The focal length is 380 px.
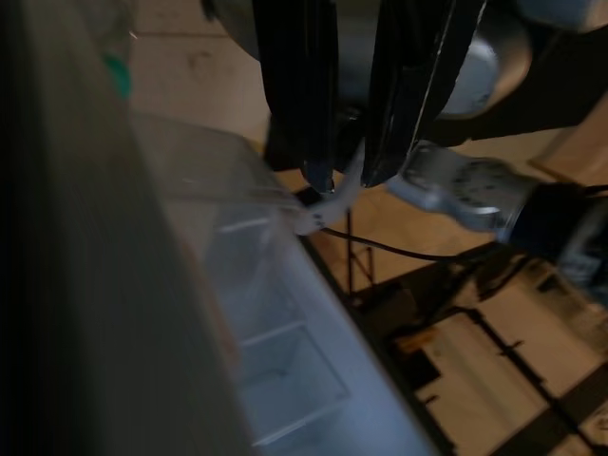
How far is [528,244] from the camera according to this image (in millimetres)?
304

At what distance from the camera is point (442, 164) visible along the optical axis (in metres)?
0.35

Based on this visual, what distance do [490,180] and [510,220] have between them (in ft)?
0.13

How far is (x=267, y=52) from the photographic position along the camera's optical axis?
0.07 m

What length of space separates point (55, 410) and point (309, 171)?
83mm

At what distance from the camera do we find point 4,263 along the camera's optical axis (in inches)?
4.25

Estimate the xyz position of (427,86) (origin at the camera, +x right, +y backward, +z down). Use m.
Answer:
(0.023, -0.071, -0.028)

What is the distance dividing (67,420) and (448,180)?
325 mm

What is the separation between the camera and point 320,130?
79 mm

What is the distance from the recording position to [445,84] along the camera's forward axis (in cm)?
7.2

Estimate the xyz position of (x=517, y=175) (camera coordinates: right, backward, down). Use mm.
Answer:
(183, -322, -51)

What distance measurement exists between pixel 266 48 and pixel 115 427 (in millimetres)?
89

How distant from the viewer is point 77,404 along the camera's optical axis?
0.291ft

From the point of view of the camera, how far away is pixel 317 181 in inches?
3.96

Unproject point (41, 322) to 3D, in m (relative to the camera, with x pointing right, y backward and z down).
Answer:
(-0.069, -0.098, 0.023)

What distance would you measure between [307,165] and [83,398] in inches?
3.04

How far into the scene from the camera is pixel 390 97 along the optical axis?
0.07m
